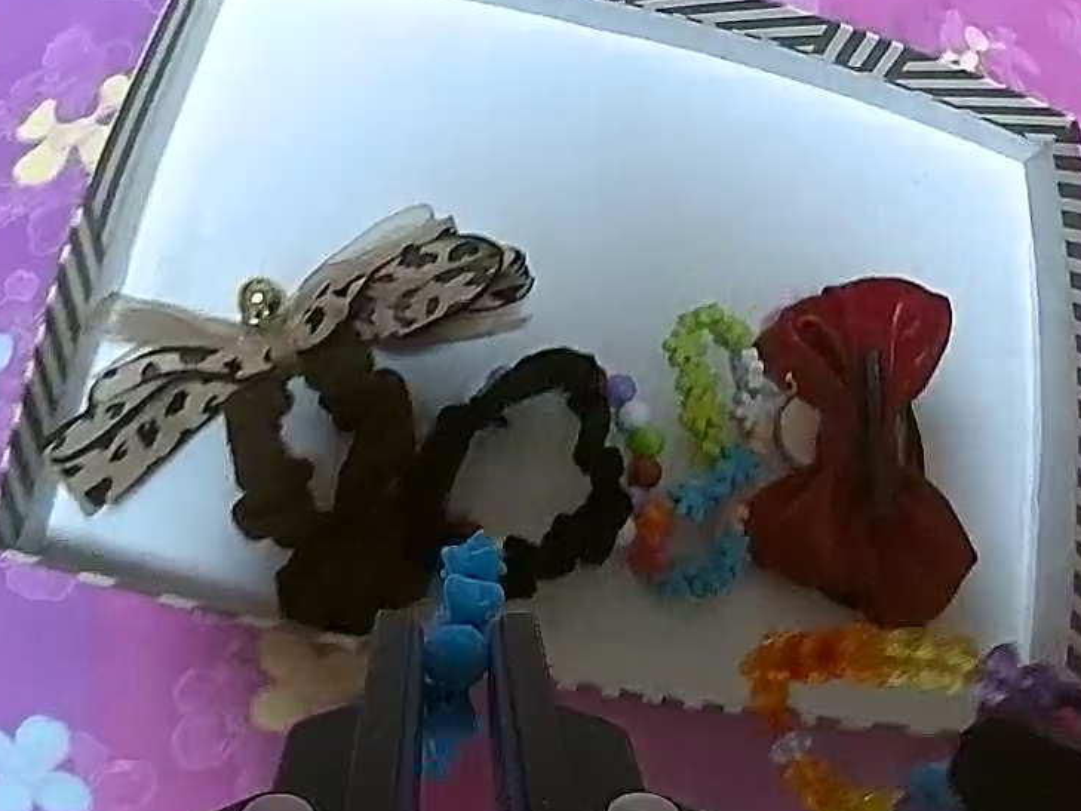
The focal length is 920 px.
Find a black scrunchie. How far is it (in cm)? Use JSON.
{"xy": [349, 565], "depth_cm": 24.2}
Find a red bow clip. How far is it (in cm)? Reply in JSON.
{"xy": [859, 524], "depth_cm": 24.8}
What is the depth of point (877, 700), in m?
0.244
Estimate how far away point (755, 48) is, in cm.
29.5
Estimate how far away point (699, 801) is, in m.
0.245
